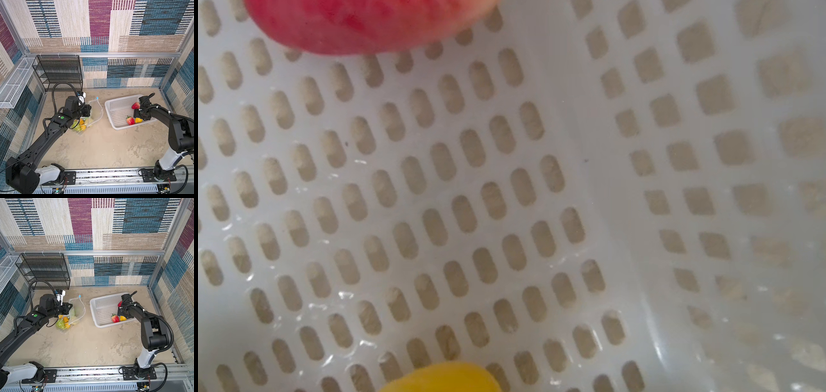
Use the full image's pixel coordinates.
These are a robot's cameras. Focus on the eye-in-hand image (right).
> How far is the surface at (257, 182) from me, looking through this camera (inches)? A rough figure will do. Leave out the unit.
5
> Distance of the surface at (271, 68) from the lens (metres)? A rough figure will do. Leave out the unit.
0.12
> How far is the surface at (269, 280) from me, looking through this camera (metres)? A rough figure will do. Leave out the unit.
0.12
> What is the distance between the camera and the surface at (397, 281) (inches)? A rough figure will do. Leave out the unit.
5
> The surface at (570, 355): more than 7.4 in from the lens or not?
no
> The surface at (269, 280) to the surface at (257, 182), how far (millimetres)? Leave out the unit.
28
